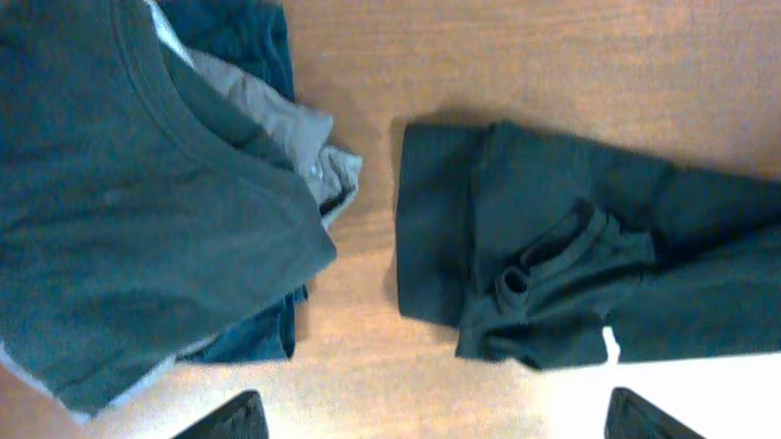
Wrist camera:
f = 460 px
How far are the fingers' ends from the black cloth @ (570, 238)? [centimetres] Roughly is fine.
about 30cm
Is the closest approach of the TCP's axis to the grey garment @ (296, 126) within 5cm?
nope
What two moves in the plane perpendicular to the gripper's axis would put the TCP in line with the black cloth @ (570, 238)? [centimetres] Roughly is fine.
right 11cm, down 8cm
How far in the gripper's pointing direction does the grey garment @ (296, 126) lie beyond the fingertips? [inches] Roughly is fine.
about 12in
